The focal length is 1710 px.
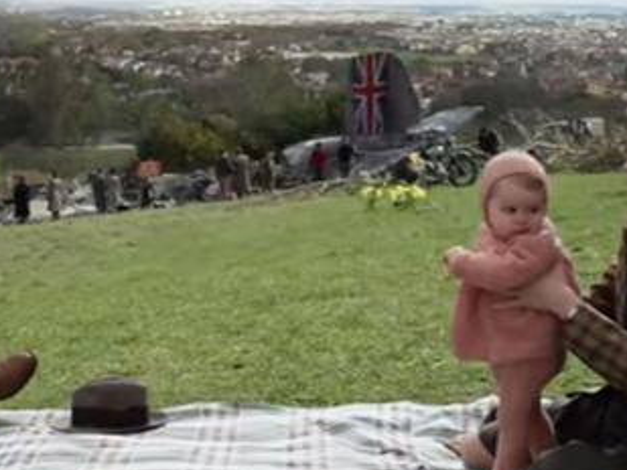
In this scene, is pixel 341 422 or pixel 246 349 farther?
pixel 246 349

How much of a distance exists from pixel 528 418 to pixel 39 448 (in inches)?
31.4

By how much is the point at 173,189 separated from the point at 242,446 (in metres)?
3.54

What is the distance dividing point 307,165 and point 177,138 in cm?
70

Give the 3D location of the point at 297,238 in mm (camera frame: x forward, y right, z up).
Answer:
(6057, -57, -11)

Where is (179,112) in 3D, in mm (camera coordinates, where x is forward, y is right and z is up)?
(5630, -440, 404)

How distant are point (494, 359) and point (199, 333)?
211 centimetres

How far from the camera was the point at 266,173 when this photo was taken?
20.8ft

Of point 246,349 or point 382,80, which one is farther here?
point 382,80

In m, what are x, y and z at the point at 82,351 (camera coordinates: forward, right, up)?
(4.22, -0.57, -0.29)

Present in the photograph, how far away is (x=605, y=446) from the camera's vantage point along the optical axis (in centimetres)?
232

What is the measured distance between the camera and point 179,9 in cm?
526

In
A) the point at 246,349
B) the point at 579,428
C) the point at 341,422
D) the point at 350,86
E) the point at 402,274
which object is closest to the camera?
the point at 579,428

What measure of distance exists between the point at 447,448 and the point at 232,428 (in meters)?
0.38

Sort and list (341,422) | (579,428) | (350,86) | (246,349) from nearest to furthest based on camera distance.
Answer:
(579,428) < (341,422) < (246,349) < (350,86)

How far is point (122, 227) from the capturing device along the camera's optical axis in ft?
20.3

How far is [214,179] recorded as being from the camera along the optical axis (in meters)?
6.01

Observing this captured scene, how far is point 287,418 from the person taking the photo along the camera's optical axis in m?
2.89

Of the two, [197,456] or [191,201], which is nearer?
[197,456]

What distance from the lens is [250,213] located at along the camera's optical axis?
6.36m

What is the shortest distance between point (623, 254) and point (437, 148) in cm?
381

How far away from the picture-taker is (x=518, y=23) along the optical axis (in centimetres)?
523

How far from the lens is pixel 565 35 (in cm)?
522
